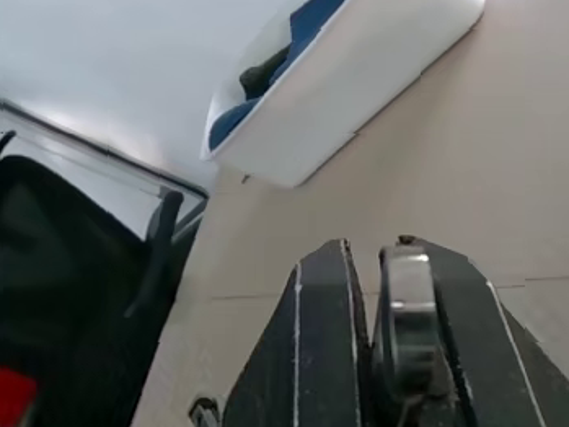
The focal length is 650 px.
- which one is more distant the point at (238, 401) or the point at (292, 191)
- the point at (292, 191)
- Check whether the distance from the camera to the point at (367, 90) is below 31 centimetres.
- no
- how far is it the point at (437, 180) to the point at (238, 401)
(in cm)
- approximately 34.2 centimetres
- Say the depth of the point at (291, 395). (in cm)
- approximately 6.4 centimetres
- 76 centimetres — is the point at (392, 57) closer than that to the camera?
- yes
